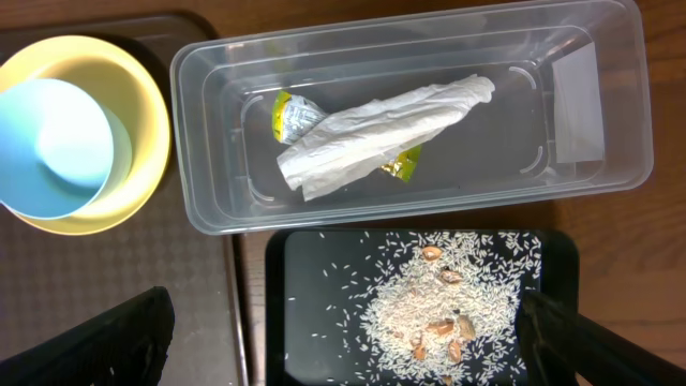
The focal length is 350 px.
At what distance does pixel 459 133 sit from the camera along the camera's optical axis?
334mm

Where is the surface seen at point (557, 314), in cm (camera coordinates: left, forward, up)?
(-4.8, 7.7, -2.7)

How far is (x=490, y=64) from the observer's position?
330mm

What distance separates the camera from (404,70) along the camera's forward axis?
331 millimetres

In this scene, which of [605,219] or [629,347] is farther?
[605,219]

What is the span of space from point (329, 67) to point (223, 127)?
0.110 metres

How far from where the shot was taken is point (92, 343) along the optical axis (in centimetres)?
7.0

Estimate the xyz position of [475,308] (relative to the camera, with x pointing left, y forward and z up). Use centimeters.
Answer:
(-13.1, 33.6, -11.3)

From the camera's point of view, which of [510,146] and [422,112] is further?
[510,146]

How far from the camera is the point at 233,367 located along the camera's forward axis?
34.3 cm

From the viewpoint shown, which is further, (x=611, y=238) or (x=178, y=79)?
(x=611, y=238)

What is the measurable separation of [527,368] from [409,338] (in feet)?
0.880

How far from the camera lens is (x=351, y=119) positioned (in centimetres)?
29.8

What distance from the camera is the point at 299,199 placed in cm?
33.7

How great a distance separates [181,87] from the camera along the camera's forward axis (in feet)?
0.789

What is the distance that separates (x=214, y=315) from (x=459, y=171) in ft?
0.913

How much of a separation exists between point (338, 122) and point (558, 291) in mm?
260

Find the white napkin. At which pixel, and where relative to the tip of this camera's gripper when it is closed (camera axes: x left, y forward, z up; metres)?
[374,118], offset (-0.030, 0.204, 0.098)
